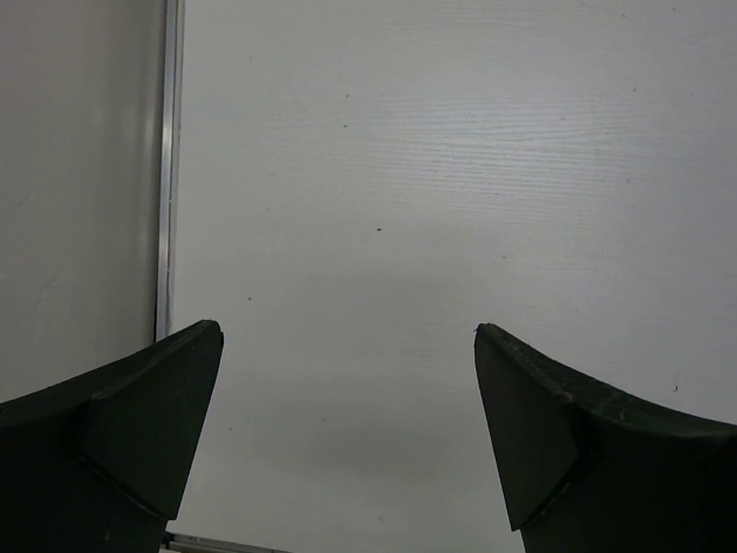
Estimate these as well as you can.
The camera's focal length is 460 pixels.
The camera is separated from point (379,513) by 16.5 in.
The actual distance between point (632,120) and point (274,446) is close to 16.6 in.
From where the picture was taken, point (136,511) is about 3.8 in away.
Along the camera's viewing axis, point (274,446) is 17.0 in out.
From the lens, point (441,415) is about 16.0 in away.
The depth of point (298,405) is 16.8 in.
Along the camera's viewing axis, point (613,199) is 14.9 in out.
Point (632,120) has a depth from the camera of 14.7 in.
